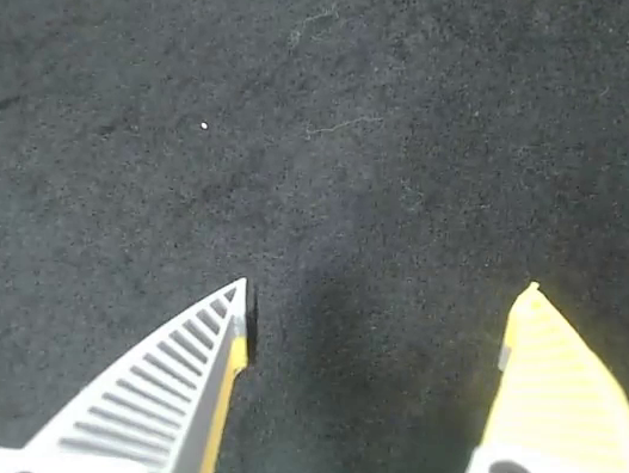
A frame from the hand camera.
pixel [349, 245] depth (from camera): 16.7 centimeters
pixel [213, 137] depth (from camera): 16.4 centimeters
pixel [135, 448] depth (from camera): 8.1 centimeters
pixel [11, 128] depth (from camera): 15.7 centimeters
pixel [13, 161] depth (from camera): 15.6 centimeters
